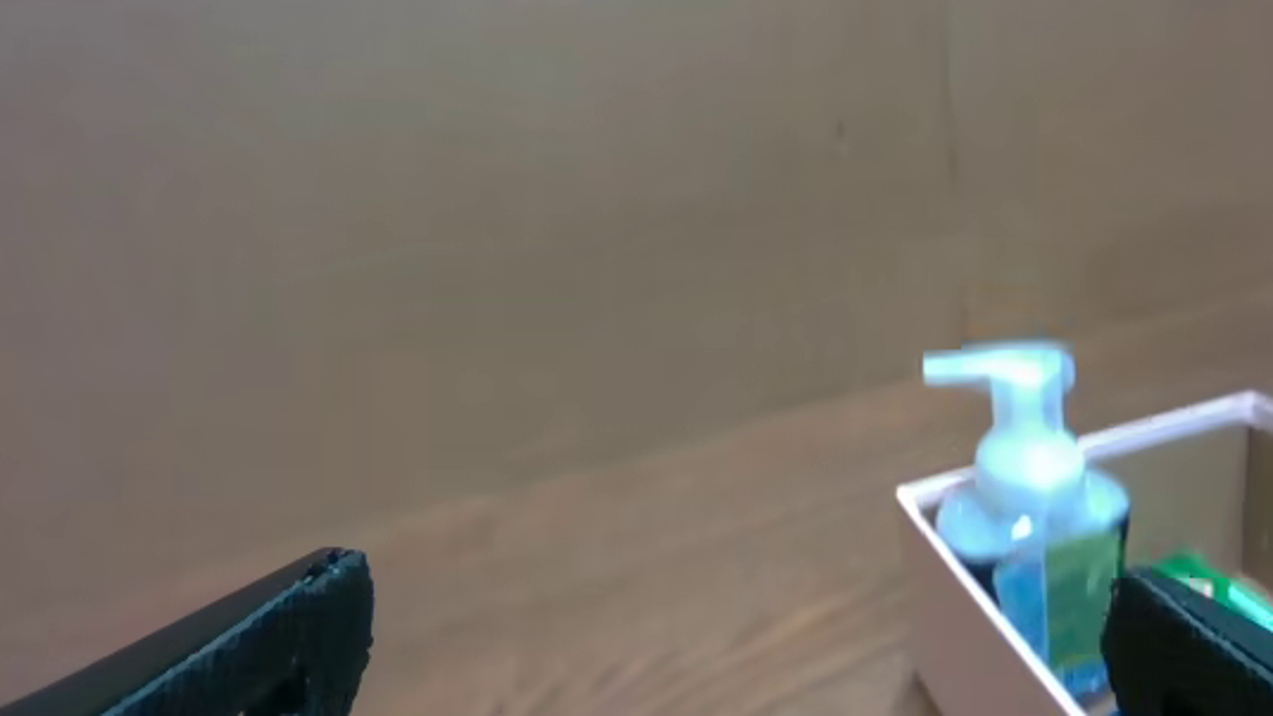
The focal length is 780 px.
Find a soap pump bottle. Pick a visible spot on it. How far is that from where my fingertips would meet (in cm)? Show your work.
Where the fingertips would meet: pixel (727, 596), depth ≈ 9.5 cm
Soap pump bottle: pixel (1031, 524), depth ≈ 30.4 cm
Forward = object depth - fingertip depth = 30.4 - 9.5 = 20.9 cm
Right of the fingertips ≈ 11.8 cm
Down from the fingertips ≈ 4.6 cm
Straight-line distance = √(forward² + right² + down²) = √(20.9² + 11.8² + 4.6²) = 24.4 cm
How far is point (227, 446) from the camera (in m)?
0.57
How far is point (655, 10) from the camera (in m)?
0.57
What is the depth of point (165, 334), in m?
0.54
